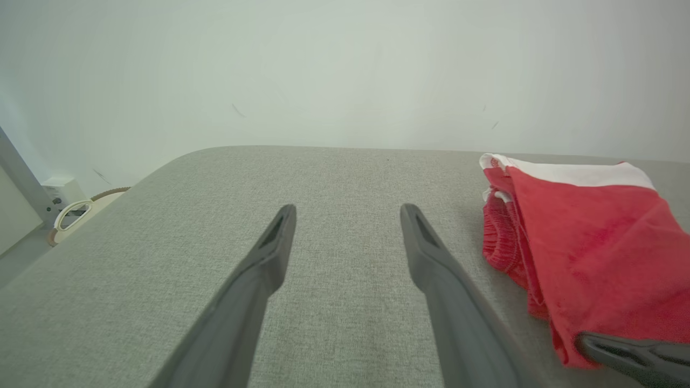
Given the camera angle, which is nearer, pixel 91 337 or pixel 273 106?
pixel 91 337

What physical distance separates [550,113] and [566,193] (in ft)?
1.441

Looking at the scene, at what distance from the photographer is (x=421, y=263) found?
79 mm

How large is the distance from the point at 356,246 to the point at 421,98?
40.7 cm

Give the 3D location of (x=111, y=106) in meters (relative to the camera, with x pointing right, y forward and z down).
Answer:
(-0.528, 0.581, -0.181)

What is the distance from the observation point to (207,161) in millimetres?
399

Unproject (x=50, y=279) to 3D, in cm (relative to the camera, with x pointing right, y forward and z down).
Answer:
(-25.6, 21.6, 8.2)

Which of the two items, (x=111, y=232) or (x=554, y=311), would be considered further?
(x=111, y=232)

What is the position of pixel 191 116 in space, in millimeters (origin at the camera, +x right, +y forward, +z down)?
(-339, 582, -156)

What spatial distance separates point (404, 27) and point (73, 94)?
73.6 cm

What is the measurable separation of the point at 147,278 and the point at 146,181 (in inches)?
8.12

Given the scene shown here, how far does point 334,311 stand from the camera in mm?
182

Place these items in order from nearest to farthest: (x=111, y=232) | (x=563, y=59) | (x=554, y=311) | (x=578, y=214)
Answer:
(x=554, y=311) → (x=578, y=214) → (x=111, y=232) → (x=563, y=59)

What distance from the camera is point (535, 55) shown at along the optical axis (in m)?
0.476

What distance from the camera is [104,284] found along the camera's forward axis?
0.208 m

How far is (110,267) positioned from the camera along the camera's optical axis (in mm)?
224

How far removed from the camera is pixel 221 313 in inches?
2.48

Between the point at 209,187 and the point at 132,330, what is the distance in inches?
7.12

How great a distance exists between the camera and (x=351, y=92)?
1.756ft

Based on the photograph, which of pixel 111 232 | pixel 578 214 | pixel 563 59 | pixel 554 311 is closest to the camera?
pixel 554 311

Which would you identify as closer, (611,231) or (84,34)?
(611,231)

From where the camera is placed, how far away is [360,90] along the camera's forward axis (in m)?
0.532

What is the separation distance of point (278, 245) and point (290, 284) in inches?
5.03
